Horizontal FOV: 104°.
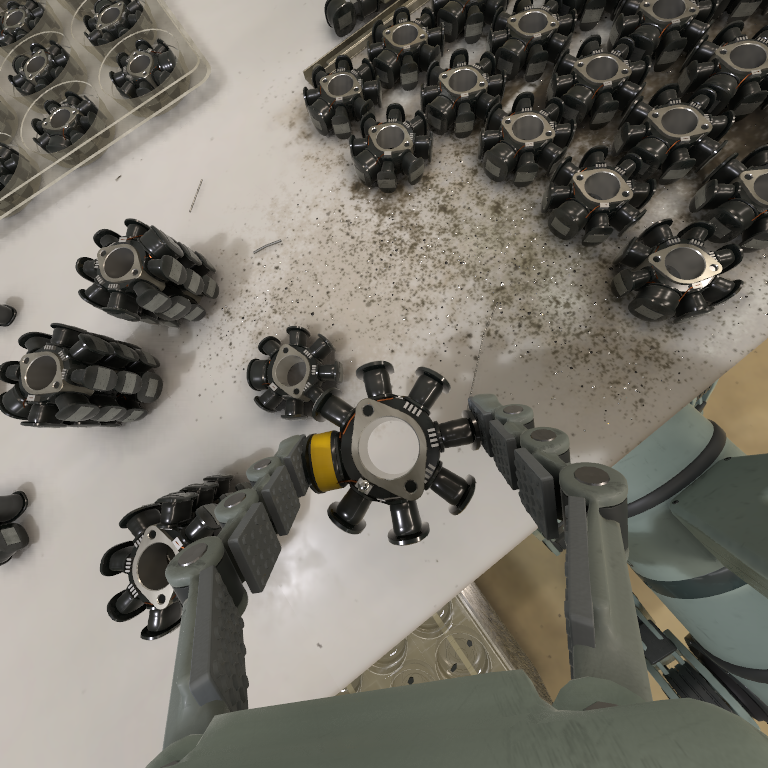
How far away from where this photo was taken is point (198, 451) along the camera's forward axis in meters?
0.295

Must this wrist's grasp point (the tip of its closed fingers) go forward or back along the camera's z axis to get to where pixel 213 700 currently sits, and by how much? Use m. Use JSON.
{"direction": "back", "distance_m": 0.090}

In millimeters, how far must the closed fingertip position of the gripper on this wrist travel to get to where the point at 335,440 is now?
27

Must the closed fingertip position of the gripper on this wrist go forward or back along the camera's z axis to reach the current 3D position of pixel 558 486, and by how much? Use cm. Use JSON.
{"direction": "back", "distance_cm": 5.7}

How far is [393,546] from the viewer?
25.5 centimetres

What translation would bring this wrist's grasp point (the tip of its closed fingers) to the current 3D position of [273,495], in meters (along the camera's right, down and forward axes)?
(-0.046, 0.013, -0.031)

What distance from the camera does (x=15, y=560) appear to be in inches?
11.75

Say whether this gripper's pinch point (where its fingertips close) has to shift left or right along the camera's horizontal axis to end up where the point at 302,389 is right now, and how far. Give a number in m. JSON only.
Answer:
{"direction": "left", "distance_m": 0.076}

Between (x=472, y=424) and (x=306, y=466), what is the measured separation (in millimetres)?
82

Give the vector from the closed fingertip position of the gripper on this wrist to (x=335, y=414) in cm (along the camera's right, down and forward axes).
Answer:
(-2.7, -1.5, 0.5)

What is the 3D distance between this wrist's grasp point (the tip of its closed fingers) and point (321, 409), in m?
0.040

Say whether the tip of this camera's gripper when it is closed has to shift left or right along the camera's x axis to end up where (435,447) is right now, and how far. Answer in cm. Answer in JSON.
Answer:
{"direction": "right", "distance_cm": 2.1}

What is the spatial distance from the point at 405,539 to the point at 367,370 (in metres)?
0.081

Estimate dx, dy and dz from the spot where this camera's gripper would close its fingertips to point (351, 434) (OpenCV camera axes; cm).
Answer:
(-1.9, -0.5, 0.1)

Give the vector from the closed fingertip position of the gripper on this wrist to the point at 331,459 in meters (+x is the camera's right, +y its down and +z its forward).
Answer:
(-0.028, 0.006, -0.003)

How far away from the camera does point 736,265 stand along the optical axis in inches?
9.62

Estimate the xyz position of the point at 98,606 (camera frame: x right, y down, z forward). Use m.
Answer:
(-0.266, 0.208, 0.278)

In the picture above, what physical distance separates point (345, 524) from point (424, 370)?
0.268ft

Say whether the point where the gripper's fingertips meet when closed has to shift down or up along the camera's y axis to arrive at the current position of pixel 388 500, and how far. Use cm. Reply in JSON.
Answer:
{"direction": "down", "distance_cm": 2.4}

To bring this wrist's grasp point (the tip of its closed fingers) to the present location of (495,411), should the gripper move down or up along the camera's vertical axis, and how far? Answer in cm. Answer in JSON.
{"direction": "up", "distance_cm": 1.8}
